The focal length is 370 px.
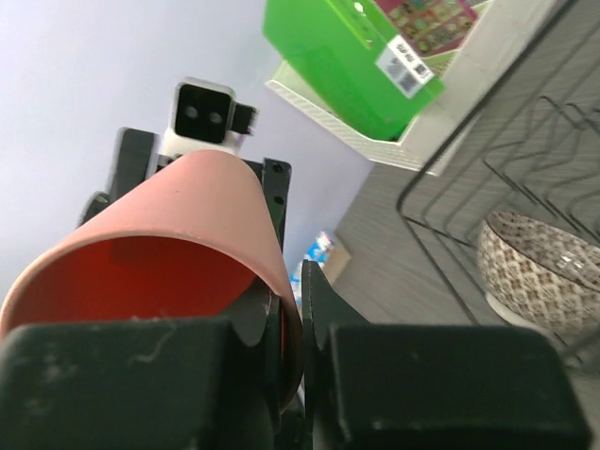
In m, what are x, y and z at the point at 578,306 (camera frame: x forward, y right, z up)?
(0.222, 0.170, -0.050)

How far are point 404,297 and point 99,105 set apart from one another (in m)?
0.603

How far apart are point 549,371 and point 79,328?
0.136 feet

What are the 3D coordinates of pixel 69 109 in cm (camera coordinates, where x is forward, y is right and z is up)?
(63.7, -40.0, 20.1)

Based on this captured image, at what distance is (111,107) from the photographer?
0.655m

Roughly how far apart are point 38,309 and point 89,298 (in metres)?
0.027

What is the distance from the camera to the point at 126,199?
0.397ft

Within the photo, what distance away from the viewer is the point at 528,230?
12.29 inches

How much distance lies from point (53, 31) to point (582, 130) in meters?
0.775

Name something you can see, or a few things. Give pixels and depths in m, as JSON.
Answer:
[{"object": "cup", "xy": [187, 206], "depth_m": 0.115}]

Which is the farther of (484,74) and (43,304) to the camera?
(484,74)

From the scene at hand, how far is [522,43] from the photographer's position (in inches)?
21.39

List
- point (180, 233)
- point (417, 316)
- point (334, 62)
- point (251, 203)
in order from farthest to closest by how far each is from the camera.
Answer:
point (334, 62) > point (417, 316) > point (251, 203) > point (180, 233)

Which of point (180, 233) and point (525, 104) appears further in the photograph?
point (525, 104)

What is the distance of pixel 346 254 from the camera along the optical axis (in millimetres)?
676

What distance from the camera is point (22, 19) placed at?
592 millimetres

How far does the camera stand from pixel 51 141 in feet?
2.100

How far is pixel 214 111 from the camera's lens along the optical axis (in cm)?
28.2
